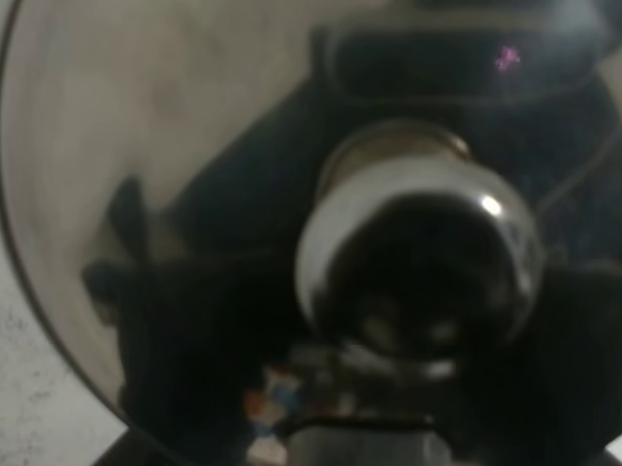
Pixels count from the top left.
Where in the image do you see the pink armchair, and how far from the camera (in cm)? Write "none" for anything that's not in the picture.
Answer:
none
Give the depth of the spot at (99, 175) relative to the camera. Give it in cm. Round it.
Answer:
7 centimetres
Is there a domed lid in this image?
Answer:
yes
